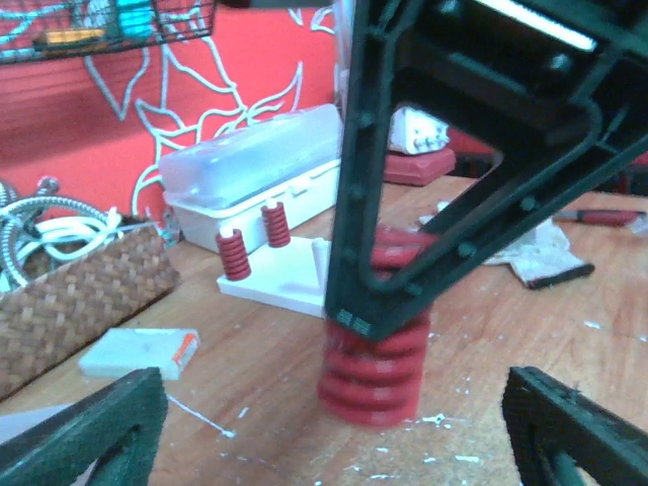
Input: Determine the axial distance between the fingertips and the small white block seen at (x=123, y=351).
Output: Around 20.5 cm to go.
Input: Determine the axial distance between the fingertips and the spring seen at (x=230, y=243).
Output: Around 31.3 cm to go.
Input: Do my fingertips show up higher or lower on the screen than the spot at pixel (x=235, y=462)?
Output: The fingertips are higher in the photo.
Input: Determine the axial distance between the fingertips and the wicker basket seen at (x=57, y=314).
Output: Around 22.6 cm to go.
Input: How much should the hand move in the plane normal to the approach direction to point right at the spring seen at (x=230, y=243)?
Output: Aligning the claw with the spring seen at (x=230, y=243) in the gripper's frame takes 11.2 cm left and 10.8 cm down.
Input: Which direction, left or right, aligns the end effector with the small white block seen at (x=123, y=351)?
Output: For the small white block seen at (x=123, y=351), it's left.
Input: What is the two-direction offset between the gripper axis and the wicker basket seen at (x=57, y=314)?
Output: The sideways and vertical offset from the gripper's axis to the wicker basket seen at (x=57, y=314) is 25.7 cm left and 14.0 cm down.
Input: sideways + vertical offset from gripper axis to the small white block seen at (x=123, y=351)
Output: The alignment correction needed for the small white block seen at (x=123, y=351) in the end effector's frame is 19.1 cm left and 16.6 cm down.
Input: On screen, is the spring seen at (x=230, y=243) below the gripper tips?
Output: No.
